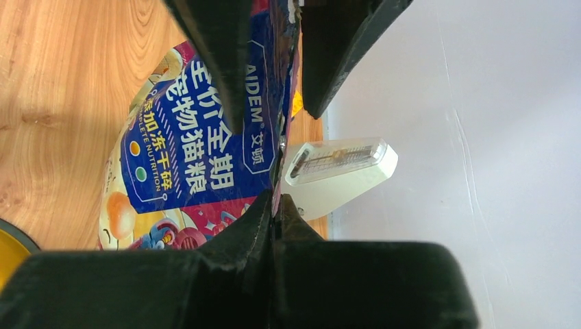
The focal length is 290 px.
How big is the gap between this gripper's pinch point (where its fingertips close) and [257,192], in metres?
0.012

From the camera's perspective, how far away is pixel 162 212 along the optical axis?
0.678 feet

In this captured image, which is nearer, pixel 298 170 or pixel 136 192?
pixel 136 192

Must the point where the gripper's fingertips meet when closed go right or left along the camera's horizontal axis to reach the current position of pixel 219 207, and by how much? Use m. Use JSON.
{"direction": "left", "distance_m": 0.034}

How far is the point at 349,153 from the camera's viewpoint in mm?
372

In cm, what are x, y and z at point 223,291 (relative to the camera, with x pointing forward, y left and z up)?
(5.0, 1.1, -2.2)

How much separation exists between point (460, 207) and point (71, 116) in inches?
19.19

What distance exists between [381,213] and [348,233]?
0.080m

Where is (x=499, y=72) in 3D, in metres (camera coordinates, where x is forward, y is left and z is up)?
(0.360, -0.262, 0.112)

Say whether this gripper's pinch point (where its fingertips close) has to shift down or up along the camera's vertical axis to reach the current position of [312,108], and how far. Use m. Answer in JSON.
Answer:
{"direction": "up", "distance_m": 0.047}

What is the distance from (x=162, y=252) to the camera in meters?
0.034

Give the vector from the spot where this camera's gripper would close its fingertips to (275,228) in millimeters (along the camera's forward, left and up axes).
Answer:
(-54, -2, -3)

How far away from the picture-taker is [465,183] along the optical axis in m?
0.372

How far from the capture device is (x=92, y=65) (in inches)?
14.41

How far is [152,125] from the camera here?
20.2 centimetres

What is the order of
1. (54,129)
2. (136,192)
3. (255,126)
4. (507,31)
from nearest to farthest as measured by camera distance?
(255,126) → (136,192) → (54,129) → (507,31)

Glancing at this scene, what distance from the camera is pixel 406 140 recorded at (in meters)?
0.451

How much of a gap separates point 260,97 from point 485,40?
1.238 feet

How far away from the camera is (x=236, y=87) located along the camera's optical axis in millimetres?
110

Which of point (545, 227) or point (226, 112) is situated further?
point (545, 227)

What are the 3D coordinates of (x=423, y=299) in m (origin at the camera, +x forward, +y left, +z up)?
(0.031, -0.014, -0.014)

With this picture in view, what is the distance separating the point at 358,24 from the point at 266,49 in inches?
2.04

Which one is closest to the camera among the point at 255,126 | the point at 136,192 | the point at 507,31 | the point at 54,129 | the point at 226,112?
the point at 226,112

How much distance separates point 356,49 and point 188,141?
11.8 cm

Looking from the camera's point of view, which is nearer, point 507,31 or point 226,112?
point 226,112

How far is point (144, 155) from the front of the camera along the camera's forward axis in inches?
8.32

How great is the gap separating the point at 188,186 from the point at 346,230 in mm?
393
